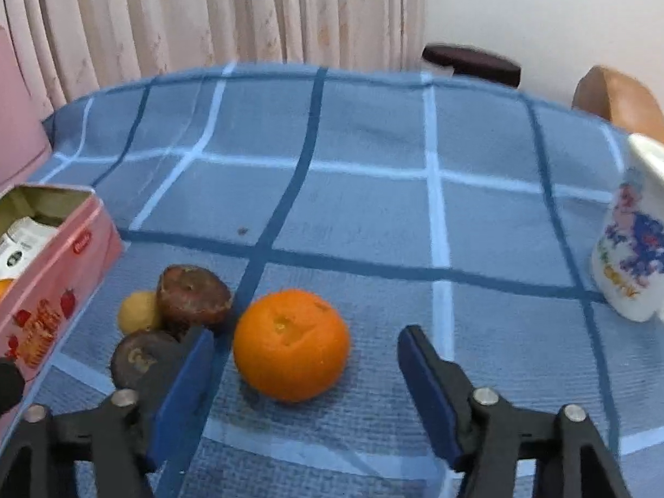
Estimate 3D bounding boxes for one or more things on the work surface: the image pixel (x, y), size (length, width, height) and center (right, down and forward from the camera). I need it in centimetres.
- dark brown round fruit: [188, 296], [3.3, 3.0, 2.6], [-6.3, 2.7, 14.8] cm

